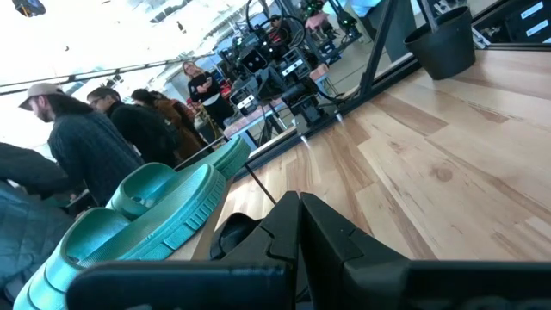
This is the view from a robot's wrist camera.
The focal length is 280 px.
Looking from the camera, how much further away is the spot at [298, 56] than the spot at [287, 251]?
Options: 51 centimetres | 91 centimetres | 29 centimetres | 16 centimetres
51 centimetres
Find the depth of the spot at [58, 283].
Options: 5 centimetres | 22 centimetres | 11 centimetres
22 centimetres
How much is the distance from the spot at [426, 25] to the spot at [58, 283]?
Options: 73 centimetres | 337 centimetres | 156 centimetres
73 centimetres
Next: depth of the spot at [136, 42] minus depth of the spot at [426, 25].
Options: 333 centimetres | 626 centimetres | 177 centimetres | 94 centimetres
333 centimetres
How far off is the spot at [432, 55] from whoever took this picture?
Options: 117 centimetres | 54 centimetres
54 centimetres
